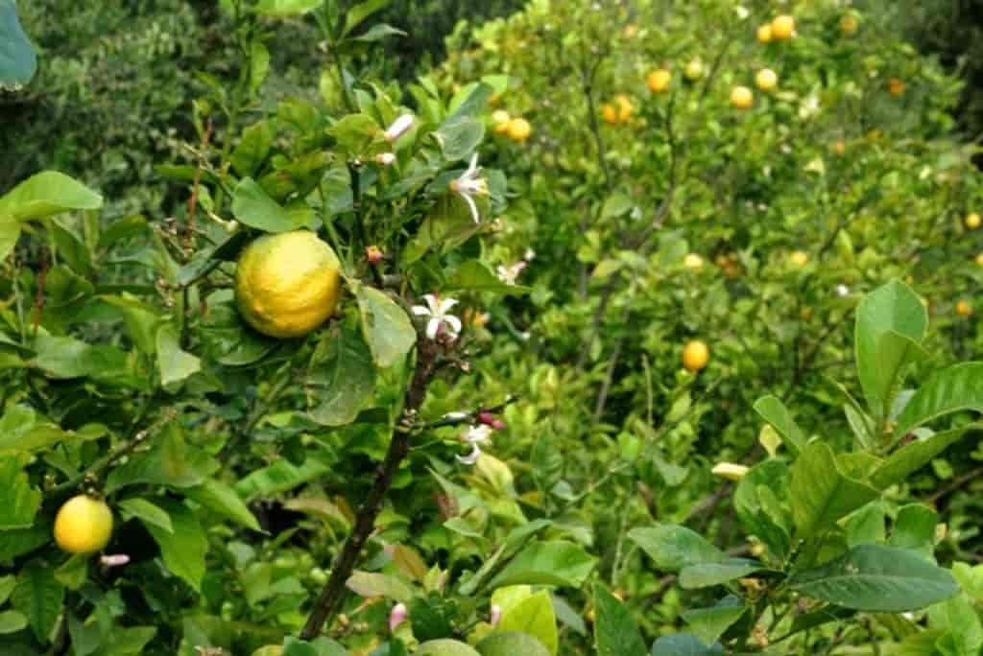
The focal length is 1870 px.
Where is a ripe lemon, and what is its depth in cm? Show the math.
Location: (287, 283)
Edges: (250, 324), (325, 244)
Span in pixels = √((325 − 250)² + (324 − 244)²) = 110 px
Physical span ≈ 6.8 cm
Depth = focal length × physical span / span in pixels = 1870 × 6.8 / 110 = 115.6 cm
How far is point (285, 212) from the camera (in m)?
1.154
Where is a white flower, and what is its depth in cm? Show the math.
Location: (471, 187)
Edges: (471, 157), (475, 222)
Span in pixels = √((475 − 471)² + (222 − 157)²) = 65 px
Physical span ≈ 4.1 cm
Depth = focal length × physical span / span in pixels = 1870 × 4.1 / 65 = 118.0 cm
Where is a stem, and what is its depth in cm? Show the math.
Location: (374, 494)
Edges: (313, 639), (434, 343)
Span in pixels = √((434 − 313)² + (639 − 343)²) = 320 px
Physical span ≈ 20.7 cm
Depth = focal length × physical span / span in pixels = 1870 × 20.7 / 320 = 121.0 cm
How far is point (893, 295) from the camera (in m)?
1.096
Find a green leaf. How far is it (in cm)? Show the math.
Location: (876, 581)
Edges: (788, 579), (953, 581)
Span in pixels = √((953 − 788)² + (581 − 579)²) = 165 px
Physical span ≈ 9.1 cm
Depth = focal length × physical span / span in pixels = 1870 × 9.1 / 165 = 103.1 cm
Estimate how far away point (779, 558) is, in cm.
109.9
